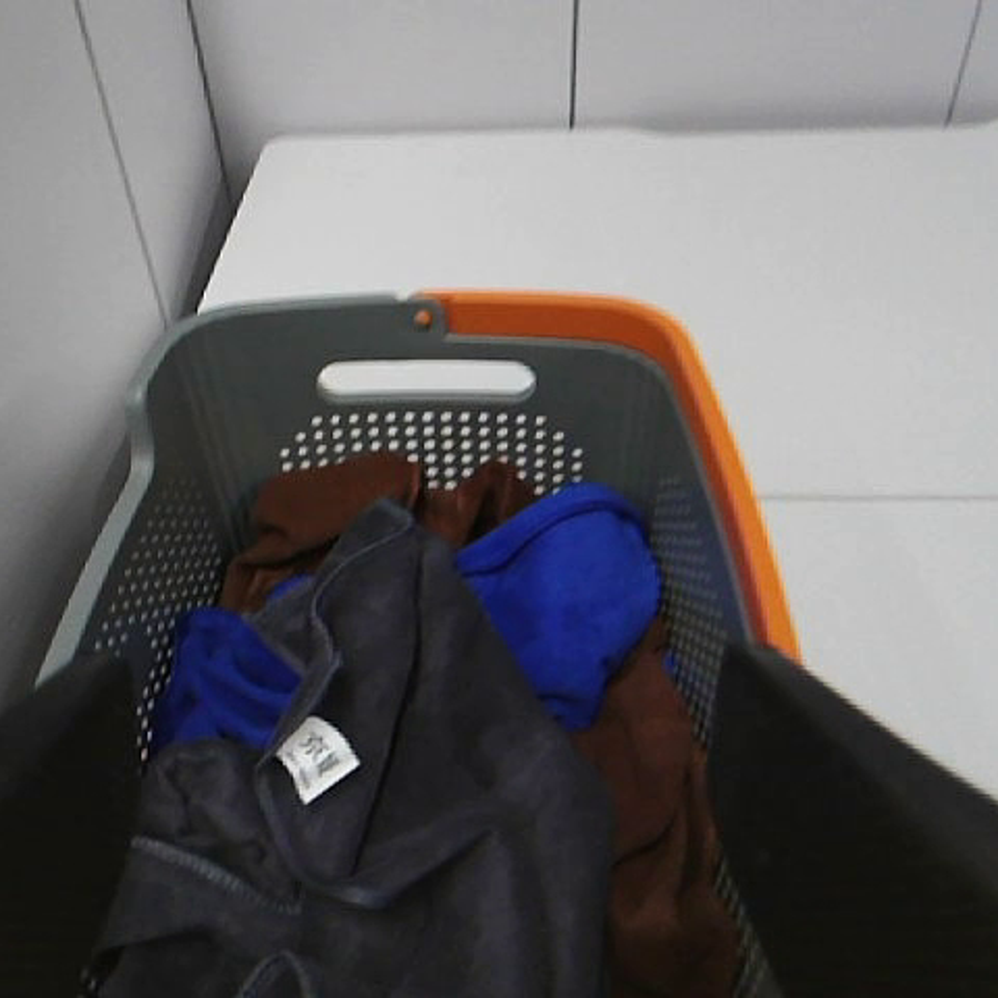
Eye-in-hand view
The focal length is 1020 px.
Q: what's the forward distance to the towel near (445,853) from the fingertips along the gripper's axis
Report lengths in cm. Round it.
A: roughly 19cm
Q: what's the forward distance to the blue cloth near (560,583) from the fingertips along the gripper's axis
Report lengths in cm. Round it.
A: roughly 34cm
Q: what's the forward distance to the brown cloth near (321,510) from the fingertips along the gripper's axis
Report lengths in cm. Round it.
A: roughly 41cm
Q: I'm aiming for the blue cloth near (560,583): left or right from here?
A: right
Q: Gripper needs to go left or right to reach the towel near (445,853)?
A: right
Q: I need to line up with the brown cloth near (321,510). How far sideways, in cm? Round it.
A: left by 5cm
